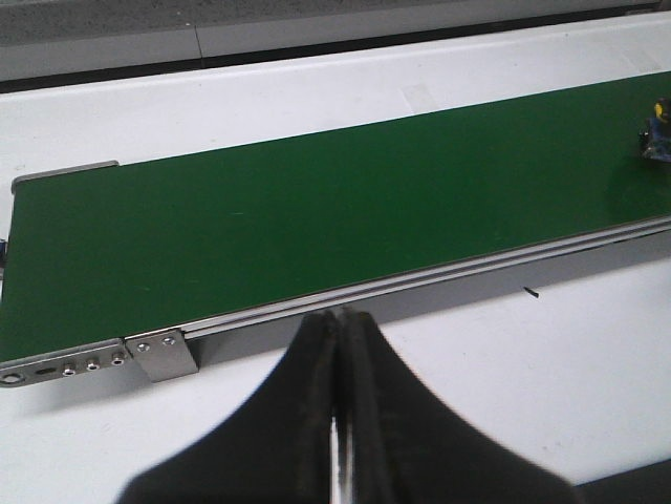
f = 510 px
How far into the scene is the surface at <361, 348>, counting from the camera? -> 0.094 m.
Distance of the surface at <239, 132> from the lens? -> 0.532 m.
Give the depth of the surface at <502, 79> relative to the camera. -> 0.594 m.
depth check: the surface at <376, 127> vs the surface at <652, 438>, which is farther -> The surface at <376, 127>.
